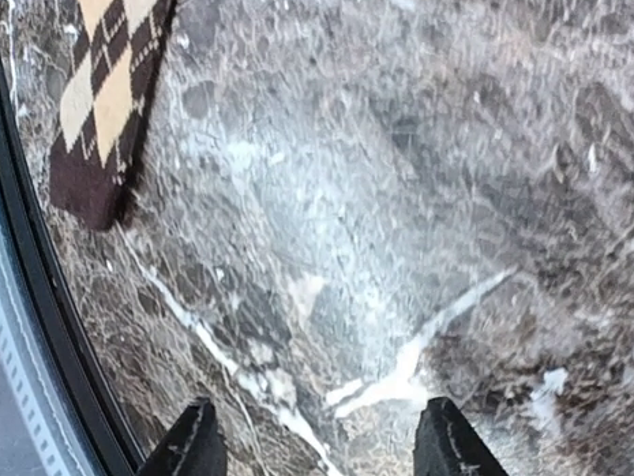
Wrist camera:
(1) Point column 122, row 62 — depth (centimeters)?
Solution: 18.7 cm
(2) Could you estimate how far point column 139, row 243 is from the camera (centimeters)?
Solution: 18.9 cm
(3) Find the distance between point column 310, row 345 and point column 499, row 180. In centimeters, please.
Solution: 7.7 cm
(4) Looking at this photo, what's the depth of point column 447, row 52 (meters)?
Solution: 0.121 m
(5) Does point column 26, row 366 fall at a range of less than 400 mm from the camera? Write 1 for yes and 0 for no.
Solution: 1
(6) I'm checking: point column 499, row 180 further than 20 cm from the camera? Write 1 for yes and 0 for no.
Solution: 0
